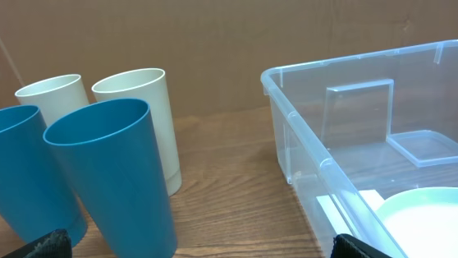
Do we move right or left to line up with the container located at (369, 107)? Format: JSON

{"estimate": "right"}

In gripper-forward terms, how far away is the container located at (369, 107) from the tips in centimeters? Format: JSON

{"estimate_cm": 29.7}

